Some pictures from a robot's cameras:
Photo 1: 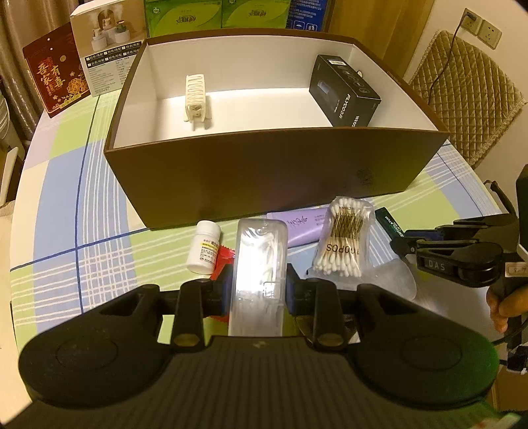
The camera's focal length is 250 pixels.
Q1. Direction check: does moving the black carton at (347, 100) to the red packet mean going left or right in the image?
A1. left

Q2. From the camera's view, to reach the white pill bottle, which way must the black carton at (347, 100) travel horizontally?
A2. left

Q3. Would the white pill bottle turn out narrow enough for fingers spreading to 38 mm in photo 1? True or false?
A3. true

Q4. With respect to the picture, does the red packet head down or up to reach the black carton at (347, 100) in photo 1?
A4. up

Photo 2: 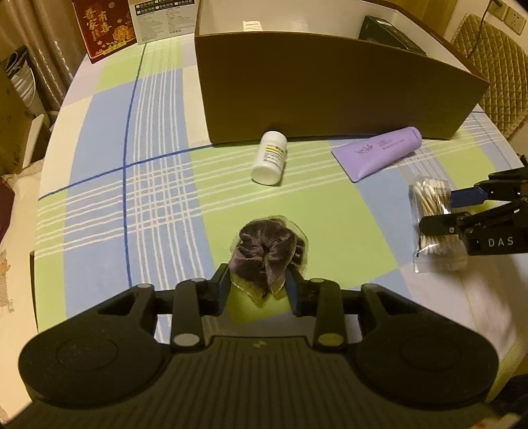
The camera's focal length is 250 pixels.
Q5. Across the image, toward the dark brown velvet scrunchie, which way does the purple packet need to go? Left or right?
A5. left

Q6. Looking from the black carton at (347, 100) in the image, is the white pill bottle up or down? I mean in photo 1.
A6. down

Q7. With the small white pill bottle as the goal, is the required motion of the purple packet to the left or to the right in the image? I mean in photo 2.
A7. left

